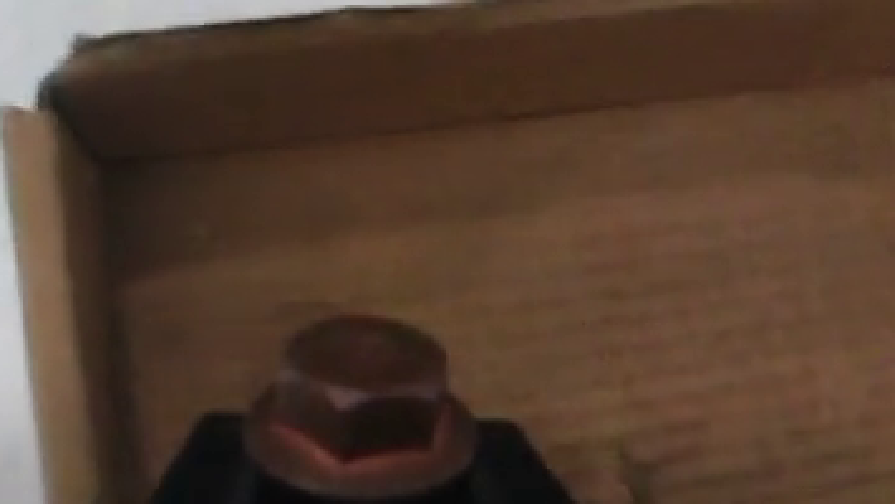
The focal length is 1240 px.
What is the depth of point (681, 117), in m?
0.20
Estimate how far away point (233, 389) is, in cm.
17.7
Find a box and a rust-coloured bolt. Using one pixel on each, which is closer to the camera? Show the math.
Box: at (785, 238), depth ≈ 20.3 cm
Rust-coloured bolt: at (359, 422), depth ≈ 10.2 cm
Comparison: 10.2 < 20.3
Closer: rust-coloured bolt
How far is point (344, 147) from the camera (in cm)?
18.7
